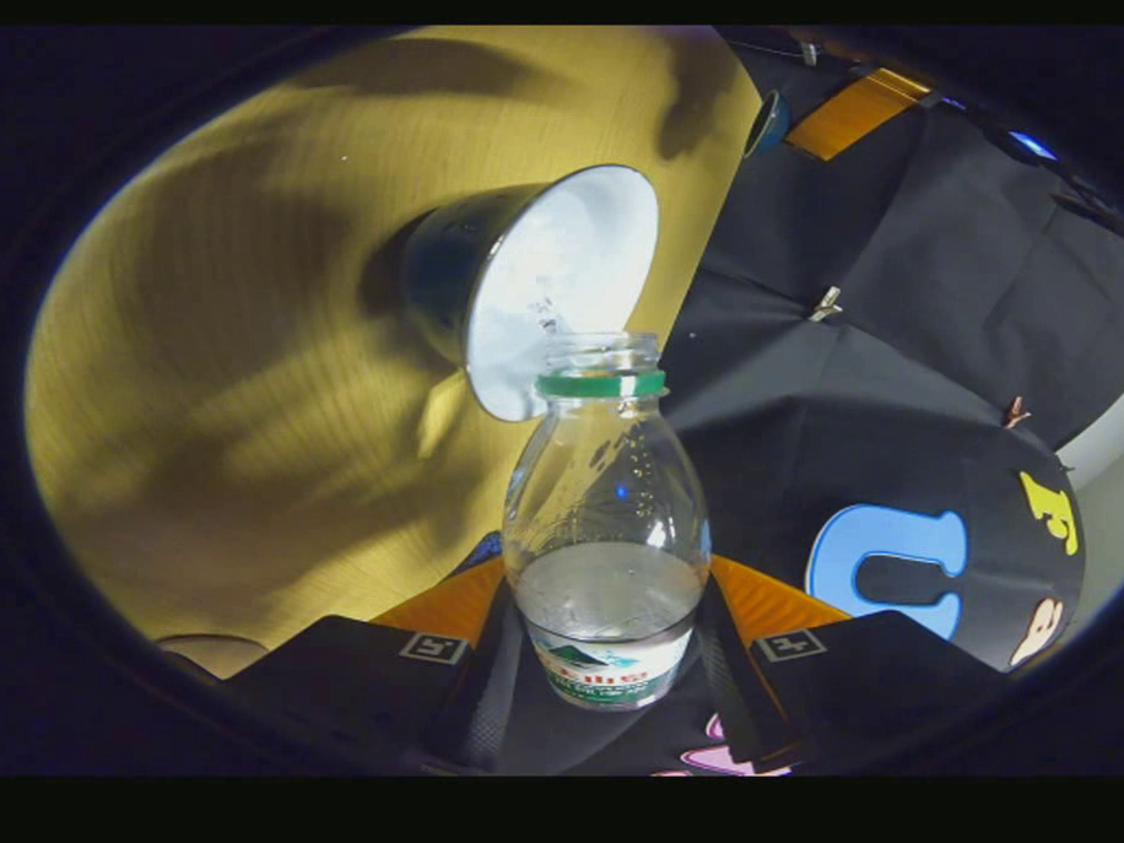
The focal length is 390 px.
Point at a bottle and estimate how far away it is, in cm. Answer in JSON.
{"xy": [608, 513], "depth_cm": 9.7}
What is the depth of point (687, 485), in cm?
10.6
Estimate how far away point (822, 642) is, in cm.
6.7
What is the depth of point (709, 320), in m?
0.63
